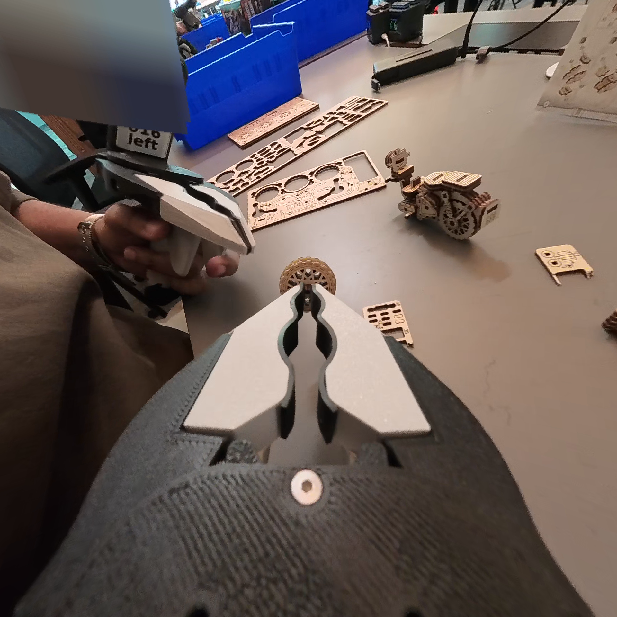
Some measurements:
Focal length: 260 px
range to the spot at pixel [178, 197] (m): 0.17
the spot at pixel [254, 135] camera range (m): 0.47
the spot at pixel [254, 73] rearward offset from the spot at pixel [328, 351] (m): 0.38
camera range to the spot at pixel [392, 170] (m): 0.24
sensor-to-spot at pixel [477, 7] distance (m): 0.38
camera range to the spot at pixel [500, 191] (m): 0.24
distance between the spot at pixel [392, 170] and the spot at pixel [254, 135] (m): 0.35
